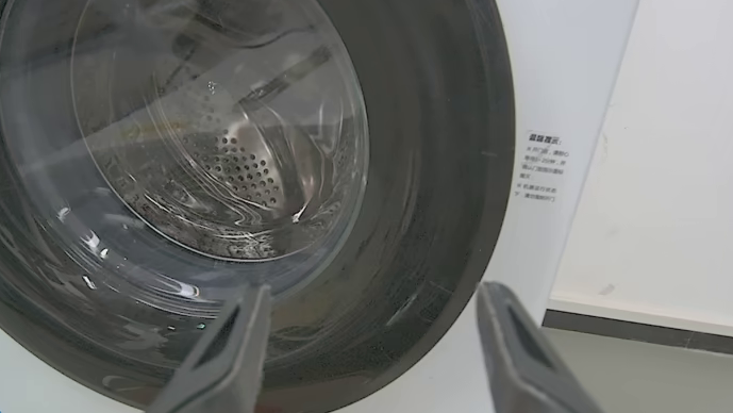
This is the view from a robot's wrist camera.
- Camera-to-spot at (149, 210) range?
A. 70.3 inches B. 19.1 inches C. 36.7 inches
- B.
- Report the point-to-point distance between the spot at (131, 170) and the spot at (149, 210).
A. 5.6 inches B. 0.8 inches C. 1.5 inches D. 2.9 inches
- C.
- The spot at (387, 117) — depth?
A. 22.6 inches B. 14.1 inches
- B.
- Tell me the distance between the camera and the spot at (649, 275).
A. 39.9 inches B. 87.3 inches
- A.
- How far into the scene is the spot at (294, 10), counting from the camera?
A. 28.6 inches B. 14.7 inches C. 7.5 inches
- B.
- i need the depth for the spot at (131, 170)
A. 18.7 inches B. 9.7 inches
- A.
